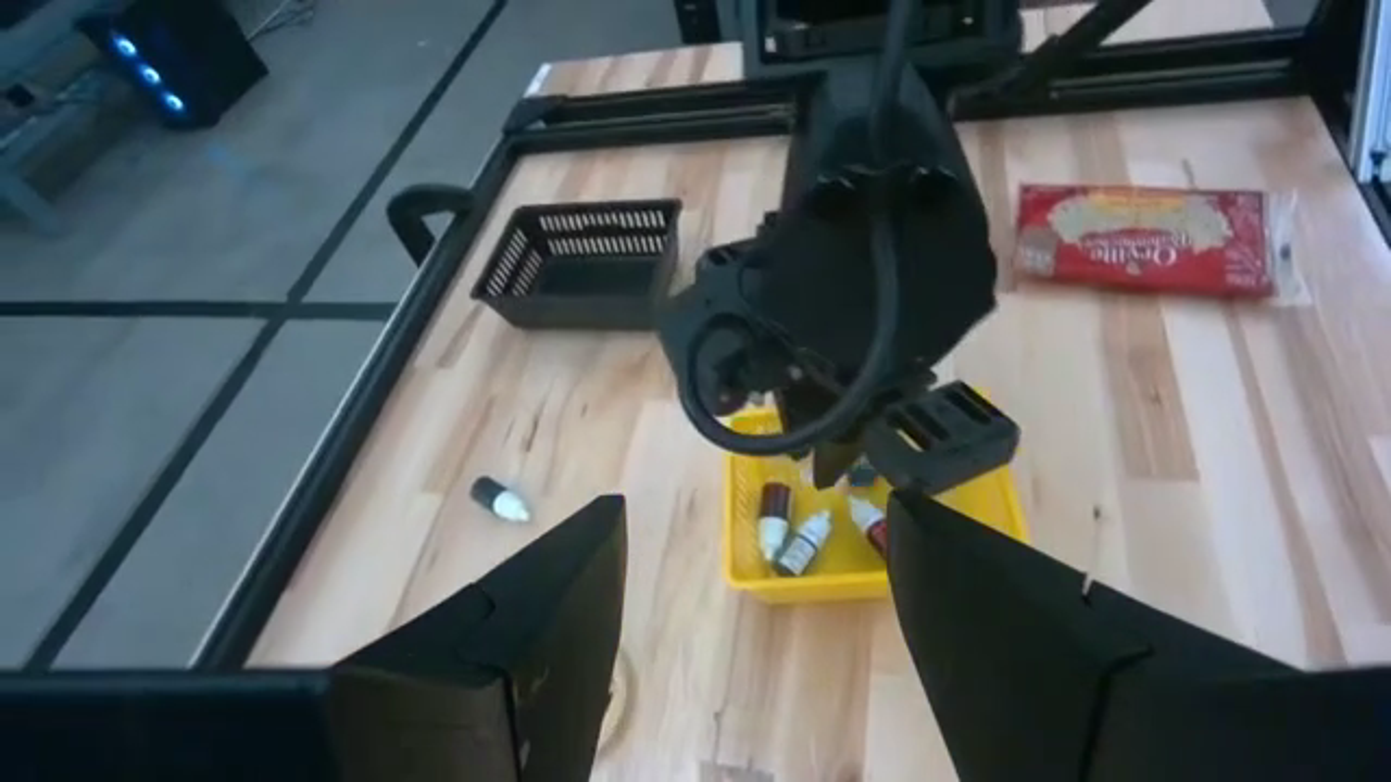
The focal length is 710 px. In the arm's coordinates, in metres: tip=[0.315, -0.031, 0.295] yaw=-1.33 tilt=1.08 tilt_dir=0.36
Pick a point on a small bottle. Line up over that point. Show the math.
Small bottle: at (805, 546)
Where the gripper would land: below the image
Offset right in the image ≈ -0.010 m
Offset up in the image ≈ 0.149 m
Image right, in the arm's axes = (cos(yaw), sin(yaw)) = (cos(-1.33), sin(-1.33)) = (0.238, -0.971)
Image up, in the arm's axes = (-sin(yaw), cos(yaw)) = (0.971, 0.238)
Move = offset right * image right + offset up * image up = -0.010 * (0.238, -0.971) + 0.149 * (0.971, 0.238) = (0.142, 0.045) m
New position = tip + move = (0.315, -0.031) + (0.142, 0.045) = (0.457, 0.014) m
Distance to move = sqrt(0.142^2 + 0.045^2) = 0.149 m
Already lined up (within 0.02 m)? 0.149 >= 0.02, so no
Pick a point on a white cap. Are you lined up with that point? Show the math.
White cap: at (866, 513)
Where the gripper would land: below the image
Offset right in the image ≈ 0.028 m
Offset up in the image ≈ 0.168 m
Image right, in the arm's axes = (cos(yaw), sin(yaw)) = (cos(-1.33), sin(-1.33)) = (0.238, -0.971)
Image up, in the arm's axes = (-sin(yaw), cos(yaw)) = (0.971, 0.238)
Move = offset right * image right + offset up * image up = 0.028 * (0.238, -0.971) + 0.168 * (0.971, 0.238) = (0.170, 0.013) m
New position = tip + move = (0.315, -0.031) + (0.170, 0.013) = (0.485, -0.018) m
Distance to move = sqrt(0.170^2 + 0.013^2) = 0.170 m
Lined up (within 0.02 m)? 0.170 >= 0.02, so no
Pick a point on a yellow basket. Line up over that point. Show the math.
Yellow basket: at (848, 585)
Where the gripper would land: below the image
Offset right in the image ≈ 0.011 m
Offset up in the image ≈ 0.109 m
Image right, in the arm's axes = (cos(yaw), sin(yaw)) = (cos(-1.33), sin(-1.33)) = (0.238, -0.971)
Image up, in the arm's axes = (-sin(yaw), cos(yaw)) = (0.971, 0.238)
Move = offset right * image right + offset up * image up = 0.011 * (0.238, -0.971) + 0.109 * (0.971, 0.238) = (0.108, 0.015) m
New position = tip + move = (0.315, -0.031) + (0.108, 0.015) = (0.423, -0.016) m
Distance to move = sqrt(0.108^2 + 0.015^2) = 0.109 m
Already lined up (within 0.02 m)? 0.109 >= 0.02, so no
